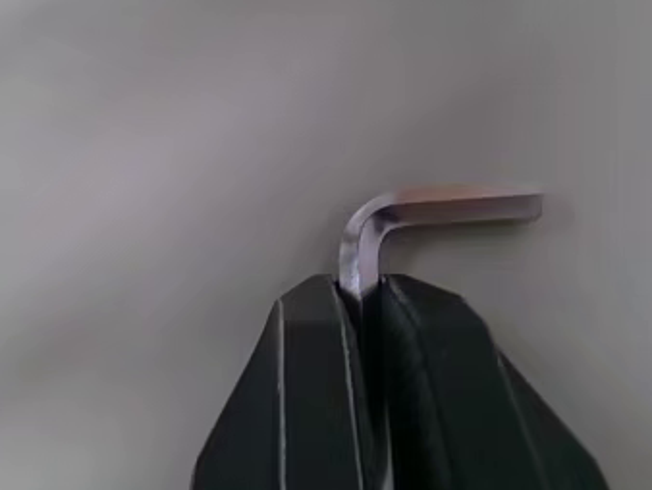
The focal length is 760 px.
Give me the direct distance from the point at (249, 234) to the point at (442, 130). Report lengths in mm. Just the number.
29
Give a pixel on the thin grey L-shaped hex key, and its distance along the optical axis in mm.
(421, 215), 103 millimetres
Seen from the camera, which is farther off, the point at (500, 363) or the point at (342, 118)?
point at (342, 118)
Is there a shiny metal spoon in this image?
nope
